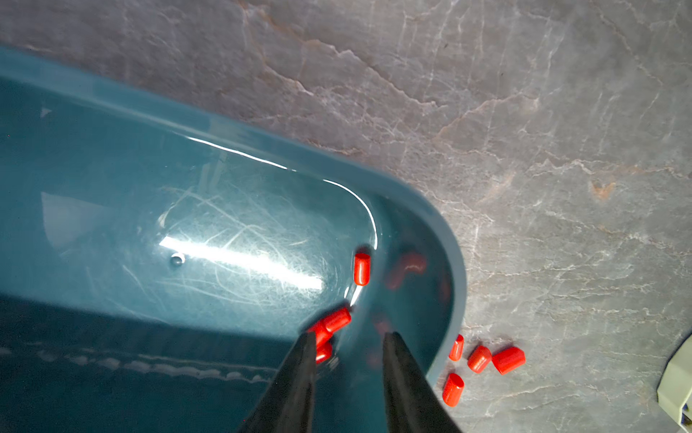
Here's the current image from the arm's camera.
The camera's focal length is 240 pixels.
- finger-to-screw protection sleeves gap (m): 0.05
